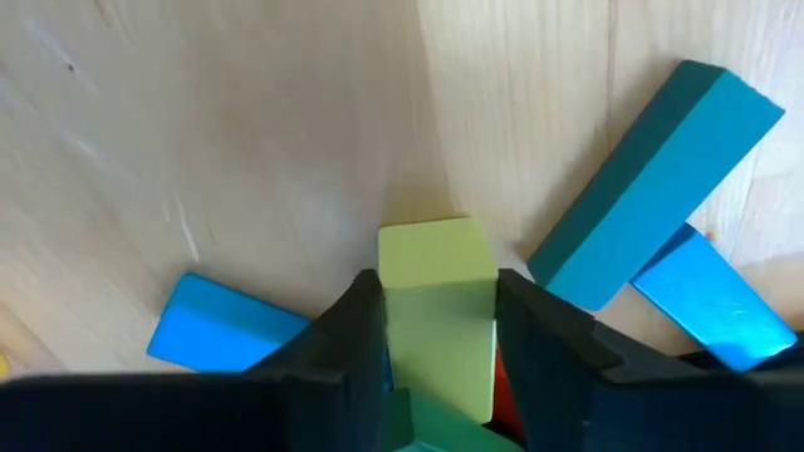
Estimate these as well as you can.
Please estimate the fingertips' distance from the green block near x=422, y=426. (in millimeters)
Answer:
35
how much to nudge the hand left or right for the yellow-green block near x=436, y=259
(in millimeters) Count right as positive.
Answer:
-2
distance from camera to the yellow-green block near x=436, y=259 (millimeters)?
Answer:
108
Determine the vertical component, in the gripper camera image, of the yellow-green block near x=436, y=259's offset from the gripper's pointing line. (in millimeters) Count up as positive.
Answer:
10
